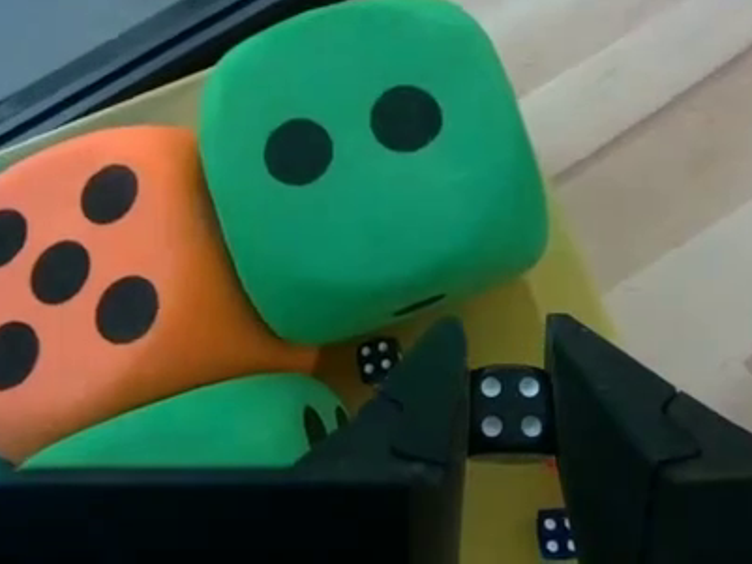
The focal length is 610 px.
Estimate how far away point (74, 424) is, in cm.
14.5
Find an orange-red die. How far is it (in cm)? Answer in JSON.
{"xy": [96, 319], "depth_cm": 15.0}
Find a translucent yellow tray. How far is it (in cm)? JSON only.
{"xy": [509, 489], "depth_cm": 19.8}
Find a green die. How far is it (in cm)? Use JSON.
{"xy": [376, 182], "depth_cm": 14.6}
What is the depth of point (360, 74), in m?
0.152
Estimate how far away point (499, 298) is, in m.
0.223
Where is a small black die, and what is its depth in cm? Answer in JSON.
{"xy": [512, 420], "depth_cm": 9.5}
